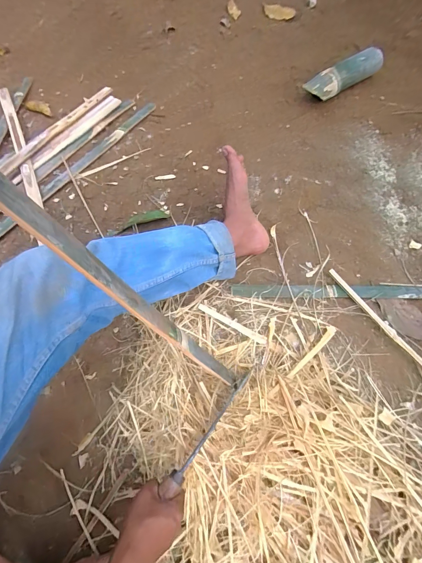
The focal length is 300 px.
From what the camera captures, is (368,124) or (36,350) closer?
(36,350)

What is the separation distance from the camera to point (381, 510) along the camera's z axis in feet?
1.596

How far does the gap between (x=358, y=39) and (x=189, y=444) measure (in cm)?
143.8

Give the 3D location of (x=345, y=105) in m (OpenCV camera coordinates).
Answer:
(0.420, -0.548, 0.931)

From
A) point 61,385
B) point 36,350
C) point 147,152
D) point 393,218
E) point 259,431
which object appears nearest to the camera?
point 36,350

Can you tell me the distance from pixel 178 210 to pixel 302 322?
40.6cm

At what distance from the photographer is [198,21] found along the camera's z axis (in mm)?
1147

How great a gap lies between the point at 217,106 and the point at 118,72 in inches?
15.04

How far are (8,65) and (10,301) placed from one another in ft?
3.781

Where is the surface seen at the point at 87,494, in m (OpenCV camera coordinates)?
(-0.212, 0.366, 0.514)

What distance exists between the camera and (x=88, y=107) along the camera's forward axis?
0.908 metres

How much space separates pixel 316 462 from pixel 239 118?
0.906 m

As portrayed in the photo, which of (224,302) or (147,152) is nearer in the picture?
(224,302)

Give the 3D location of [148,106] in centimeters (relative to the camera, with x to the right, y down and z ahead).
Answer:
(-19.3, -54.1, 92.2)

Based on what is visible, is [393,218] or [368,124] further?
[368,124]

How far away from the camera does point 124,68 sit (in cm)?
102.9

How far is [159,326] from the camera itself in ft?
1.243

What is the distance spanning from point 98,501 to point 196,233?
0.508 m

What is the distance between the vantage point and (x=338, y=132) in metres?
0.877

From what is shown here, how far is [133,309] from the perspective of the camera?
13.17 inches

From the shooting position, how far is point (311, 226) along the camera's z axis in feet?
2.419

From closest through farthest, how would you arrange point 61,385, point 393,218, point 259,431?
point 259,431
point 61,385
point 393,218

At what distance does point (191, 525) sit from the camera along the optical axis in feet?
1.526
